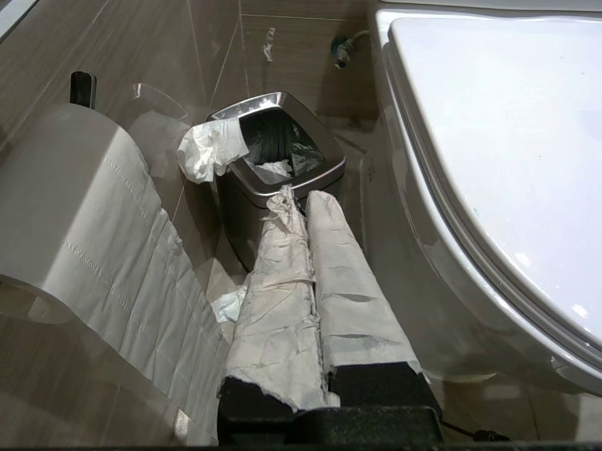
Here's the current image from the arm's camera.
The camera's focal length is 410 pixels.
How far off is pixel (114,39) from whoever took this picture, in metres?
0.372 metres
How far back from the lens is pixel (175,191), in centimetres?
60.2 centimetres
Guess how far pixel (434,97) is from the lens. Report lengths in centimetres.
49.1 centimetres
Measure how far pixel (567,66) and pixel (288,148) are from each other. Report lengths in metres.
0.432 metres
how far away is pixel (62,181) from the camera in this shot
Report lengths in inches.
7.4 inches
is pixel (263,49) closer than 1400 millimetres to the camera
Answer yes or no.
yes
